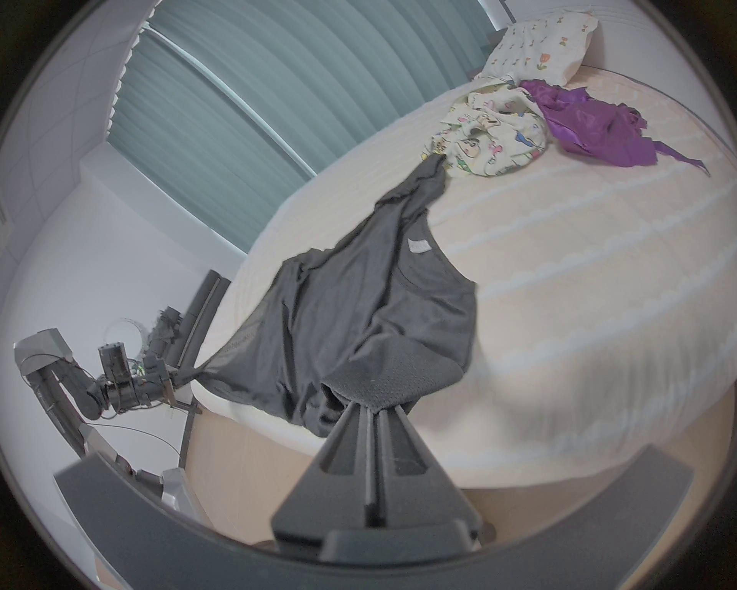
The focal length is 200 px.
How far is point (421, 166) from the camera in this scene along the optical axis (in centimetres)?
34.3

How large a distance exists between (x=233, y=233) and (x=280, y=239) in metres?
1.97

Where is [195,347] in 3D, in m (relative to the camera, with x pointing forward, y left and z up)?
(1.668, 1.835, -0.555)

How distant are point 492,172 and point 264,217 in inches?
90.73

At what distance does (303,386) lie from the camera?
266mm

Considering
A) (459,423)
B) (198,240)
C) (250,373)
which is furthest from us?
(198,240)

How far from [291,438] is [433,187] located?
0.46 metres

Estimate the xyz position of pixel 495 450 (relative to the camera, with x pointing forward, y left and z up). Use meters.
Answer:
(0.114, -0.100, -0.121)

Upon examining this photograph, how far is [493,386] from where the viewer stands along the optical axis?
0.465ft

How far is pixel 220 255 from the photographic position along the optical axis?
84.82 inches

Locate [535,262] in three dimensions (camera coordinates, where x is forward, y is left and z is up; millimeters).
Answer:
(167, -173, 35)

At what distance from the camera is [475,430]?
132 millimetres

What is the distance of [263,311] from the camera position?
1.573 feet

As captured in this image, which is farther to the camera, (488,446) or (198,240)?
(198,240)

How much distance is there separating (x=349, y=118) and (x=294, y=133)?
46.0cm

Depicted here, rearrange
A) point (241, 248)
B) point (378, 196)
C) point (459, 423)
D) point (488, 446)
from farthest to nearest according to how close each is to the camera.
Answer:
point (241, 248) → point (378, 196) → point (459, 423) → point (488, 446)

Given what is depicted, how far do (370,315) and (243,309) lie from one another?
1.937 feet

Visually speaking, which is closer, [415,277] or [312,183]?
[415,277]

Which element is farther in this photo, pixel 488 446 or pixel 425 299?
pixel 425 299

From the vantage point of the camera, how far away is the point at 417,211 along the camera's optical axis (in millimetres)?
308

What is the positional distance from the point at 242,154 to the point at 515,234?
2.13m

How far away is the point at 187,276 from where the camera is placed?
1.86 metres

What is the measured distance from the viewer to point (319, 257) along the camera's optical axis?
1.423 feet
